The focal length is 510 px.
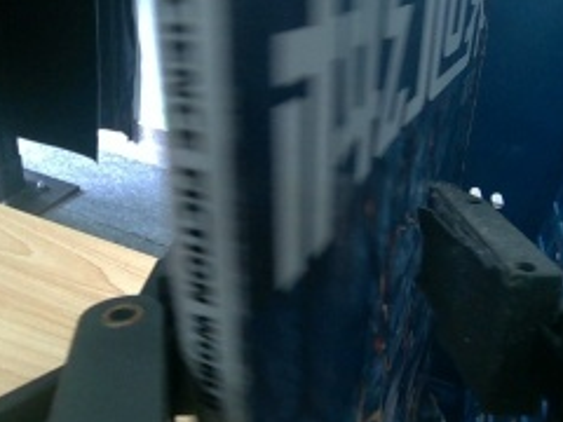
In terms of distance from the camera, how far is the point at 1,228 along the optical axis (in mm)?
403

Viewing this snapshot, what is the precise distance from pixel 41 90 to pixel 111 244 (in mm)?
1197

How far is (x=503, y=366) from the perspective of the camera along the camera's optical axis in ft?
0.254

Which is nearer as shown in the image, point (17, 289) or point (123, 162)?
point (17, 289)

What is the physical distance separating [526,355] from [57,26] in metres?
1.484

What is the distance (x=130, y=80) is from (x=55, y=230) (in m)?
1.503

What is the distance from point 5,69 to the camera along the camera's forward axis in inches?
54.07

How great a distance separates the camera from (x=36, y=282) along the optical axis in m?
0.355

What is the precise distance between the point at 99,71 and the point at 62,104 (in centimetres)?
14.7

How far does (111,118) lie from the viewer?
1.841m

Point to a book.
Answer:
(324, 94)

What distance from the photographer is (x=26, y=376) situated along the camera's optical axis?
0.291 metres

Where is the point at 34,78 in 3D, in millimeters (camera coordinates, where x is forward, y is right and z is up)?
(1394, -675, 363)

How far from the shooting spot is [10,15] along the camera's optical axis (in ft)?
4.271

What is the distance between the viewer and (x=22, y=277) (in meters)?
0.358

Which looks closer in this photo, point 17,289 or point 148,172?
point 17,289

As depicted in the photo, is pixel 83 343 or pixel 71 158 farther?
pixel 71 158

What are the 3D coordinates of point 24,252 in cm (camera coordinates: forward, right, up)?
(38.1, -19.0, -3.0)
